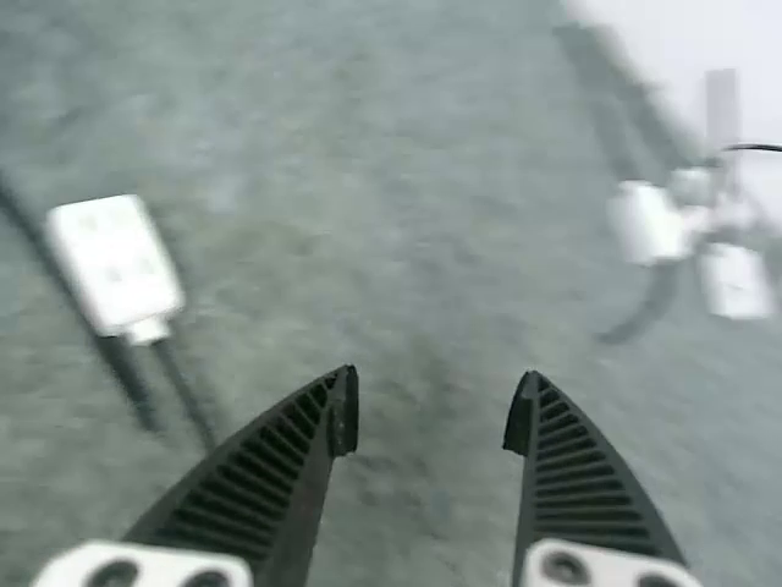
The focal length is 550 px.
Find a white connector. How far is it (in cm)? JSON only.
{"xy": [117, 268], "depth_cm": 21.1}
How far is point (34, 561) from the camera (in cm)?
19.2
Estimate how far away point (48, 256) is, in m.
0.211
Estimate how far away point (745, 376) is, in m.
0.432
